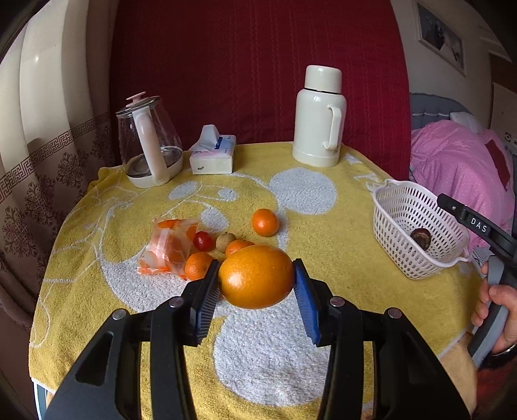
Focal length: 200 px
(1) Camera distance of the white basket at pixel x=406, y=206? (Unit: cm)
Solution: 29.2 cm
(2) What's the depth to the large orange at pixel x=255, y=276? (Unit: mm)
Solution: 96 mm
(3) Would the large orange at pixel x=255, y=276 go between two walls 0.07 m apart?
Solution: yep
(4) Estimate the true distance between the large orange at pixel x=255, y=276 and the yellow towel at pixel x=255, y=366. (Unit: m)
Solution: 0.130 m
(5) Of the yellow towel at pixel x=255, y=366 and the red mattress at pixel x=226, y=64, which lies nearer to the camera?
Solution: the yellow towel
